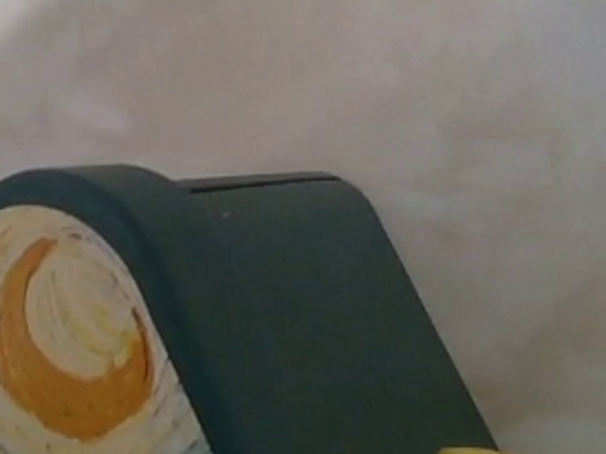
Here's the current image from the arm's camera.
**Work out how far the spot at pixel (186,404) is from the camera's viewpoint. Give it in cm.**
7.8 centimeters

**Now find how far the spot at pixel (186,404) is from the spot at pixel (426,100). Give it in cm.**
8.3 centimeters

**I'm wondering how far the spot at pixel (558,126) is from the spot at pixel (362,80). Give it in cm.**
3.2 centimeters

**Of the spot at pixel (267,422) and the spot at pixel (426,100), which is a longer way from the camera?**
The spot at pixel (426,100)

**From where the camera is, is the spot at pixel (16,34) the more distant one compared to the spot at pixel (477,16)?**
Yes

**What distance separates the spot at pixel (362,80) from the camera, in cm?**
14.9 centimeters

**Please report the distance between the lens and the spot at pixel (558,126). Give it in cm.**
13.9 centimeters

